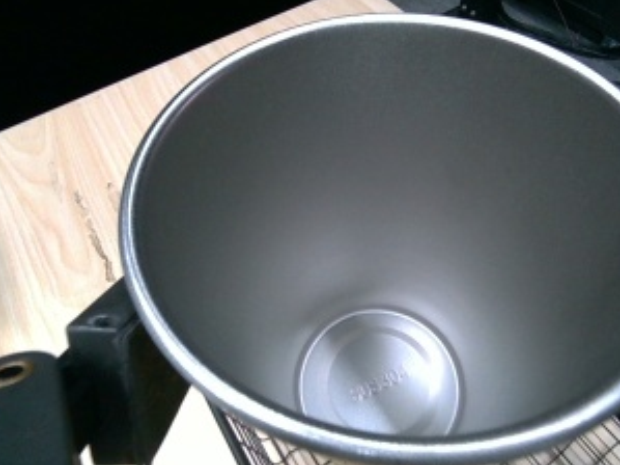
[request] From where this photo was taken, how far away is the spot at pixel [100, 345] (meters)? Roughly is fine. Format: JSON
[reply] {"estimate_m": 0.07}
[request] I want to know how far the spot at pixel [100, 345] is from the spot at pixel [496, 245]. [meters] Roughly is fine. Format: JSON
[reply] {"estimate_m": 0.08}
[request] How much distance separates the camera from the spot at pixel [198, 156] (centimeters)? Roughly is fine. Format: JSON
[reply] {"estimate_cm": 8}
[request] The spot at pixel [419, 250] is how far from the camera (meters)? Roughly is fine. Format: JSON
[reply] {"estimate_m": 0.12}
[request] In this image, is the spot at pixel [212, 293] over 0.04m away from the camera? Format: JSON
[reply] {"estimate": true}
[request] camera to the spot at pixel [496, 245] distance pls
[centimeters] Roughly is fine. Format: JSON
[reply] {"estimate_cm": 10}
